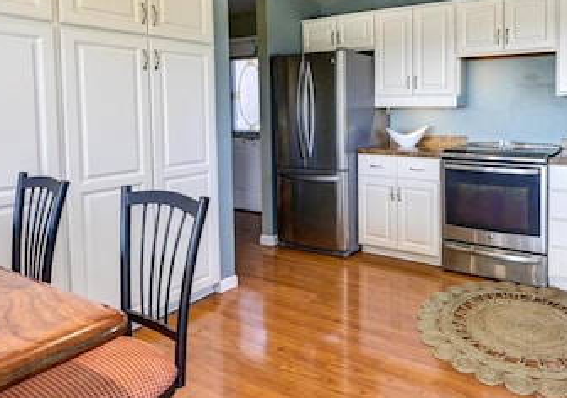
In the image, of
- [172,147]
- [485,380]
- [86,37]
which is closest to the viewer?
[485,380]

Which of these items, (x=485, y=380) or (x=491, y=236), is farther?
(x=491, y=236)

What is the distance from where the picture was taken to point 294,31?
4033 mm

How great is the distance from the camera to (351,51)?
3408mm

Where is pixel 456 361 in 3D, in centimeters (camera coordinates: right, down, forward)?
(86, 79, 210)

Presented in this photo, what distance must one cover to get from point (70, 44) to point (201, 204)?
1.49m

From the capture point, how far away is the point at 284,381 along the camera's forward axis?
2.18 m

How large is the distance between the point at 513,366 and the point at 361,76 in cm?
244

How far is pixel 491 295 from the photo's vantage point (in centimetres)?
271

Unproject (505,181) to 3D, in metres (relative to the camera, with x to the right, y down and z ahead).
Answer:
(1.54, -0.11, 2.74)

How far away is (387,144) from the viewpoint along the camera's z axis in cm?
391

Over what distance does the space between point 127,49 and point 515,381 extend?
8.55ft

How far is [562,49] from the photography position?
256cm

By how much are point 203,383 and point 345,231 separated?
5.72 ft

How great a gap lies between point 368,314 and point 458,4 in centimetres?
238

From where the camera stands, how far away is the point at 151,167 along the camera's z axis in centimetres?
276

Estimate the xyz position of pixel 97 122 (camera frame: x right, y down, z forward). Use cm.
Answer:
(-94, -43, 252)

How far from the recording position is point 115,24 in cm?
249

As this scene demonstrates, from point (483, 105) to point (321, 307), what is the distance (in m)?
2.06

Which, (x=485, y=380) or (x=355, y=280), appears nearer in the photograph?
(x=485, y=380)

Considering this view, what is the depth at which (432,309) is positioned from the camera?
8.68ft

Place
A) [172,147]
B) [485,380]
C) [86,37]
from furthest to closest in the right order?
[172,147] → [86,37] → [485,380]

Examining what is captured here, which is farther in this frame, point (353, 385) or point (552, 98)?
point (552, 98)
